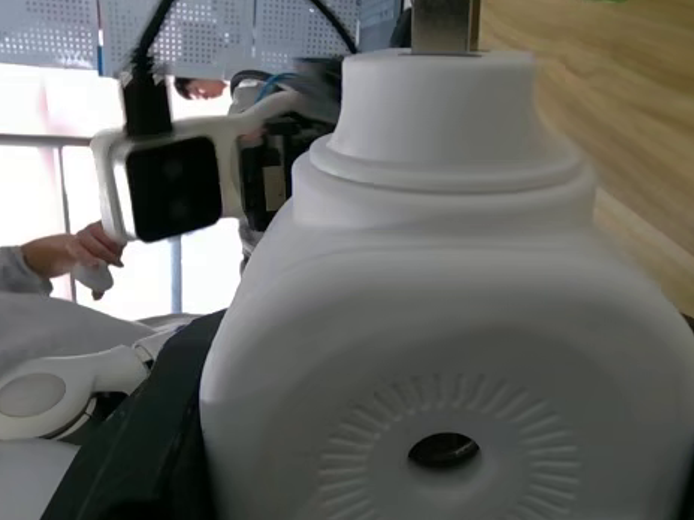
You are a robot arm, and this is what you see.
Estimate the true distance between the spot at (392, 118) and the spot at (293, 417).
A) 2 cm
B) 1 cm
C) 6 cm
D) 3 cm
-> D)
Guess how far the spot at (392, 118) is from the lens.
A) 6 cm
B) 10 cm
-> A)
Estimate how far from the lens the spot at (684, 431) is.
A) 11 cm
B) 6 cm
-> B)
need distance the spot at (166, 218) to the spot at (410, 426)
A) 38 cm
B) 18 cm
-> B)
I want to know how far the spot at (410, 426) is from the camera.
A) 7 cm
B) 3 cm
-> A)
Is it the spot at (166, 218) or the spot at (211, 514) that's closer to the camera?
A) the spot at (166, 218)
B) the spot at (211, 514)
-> B)
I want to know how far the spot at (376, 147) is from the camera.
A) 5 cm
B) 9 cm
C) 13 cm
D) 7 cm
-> D)
